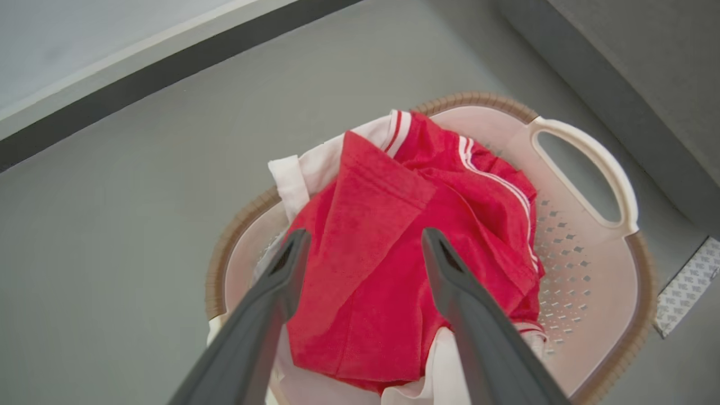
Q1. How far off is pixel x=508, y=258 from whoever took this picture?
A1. The camera is 8.0 inches from pixel x=508, y=258.

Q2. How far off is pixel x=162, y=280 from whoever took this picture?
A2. The camera is 13.1 inches from pixel x=162, y=280.

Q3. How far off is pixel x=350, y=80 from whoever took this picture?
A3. The camera is 17.0 inches from pixel x=350, y=80.

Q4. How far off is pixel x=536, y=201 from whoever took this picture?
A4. The camera is 10.2 inches from pixel x=536, y=201.

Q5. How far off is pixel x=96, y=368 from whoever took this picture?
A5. The camera is 11.8 inches from pixel x=96, y=368.

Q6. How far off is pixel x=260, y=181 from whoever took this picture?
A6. The camera is 14.8 inches from pixel x=260, y=181.

